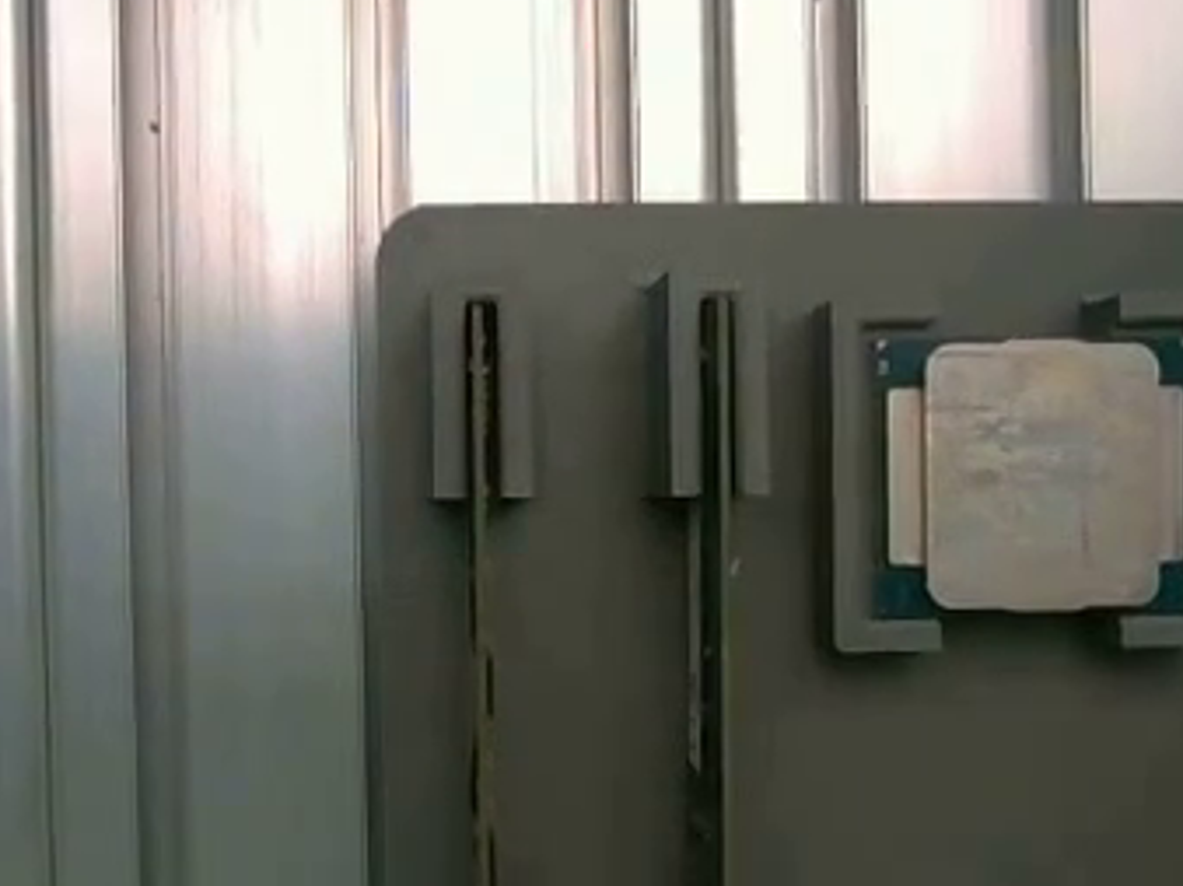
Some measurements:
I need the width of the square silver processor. 4.2 centimeters
